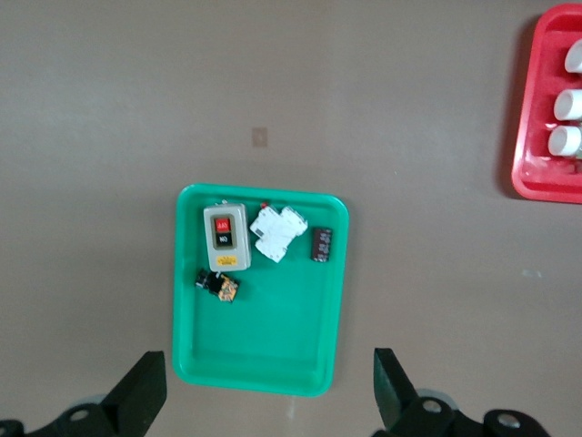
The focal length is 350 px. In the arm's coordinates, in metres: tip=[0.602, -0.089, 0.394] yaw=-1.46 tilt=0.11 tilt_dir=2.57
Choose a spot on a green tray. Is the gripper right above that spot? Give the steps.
Green tray: pixel (269, 340)
Spot straight below the gripper: (303, 222)
Offset right in the image ≈ -0.060 m
Offset up in the image ≈ -0.206 m
Image right, in the arm's axes = (cos(yaw), sin(yaw)) = (cos(-1.46), sin(-1.46)) = (0.111, -0.994)
Image up, in the arm's axes = (-sin(yaw), cos(yaw)) = (0.994, 0.111)
Move = offset right × image right + offset up × image up = -0.060 × (0.111, -0.994) + (-0.206) × (0.994, 0.111) = (-0.211, 0.037) m
New position = tip + move = (0.602, -0.089) + (-0.211, 0.037) = (0.391, -0.052) m
Length of the move = √((-0.211)² + 0.037²) = 0.214 m
Lined up (within 0.02 m)? 0.214 ≥ 0.02, so no
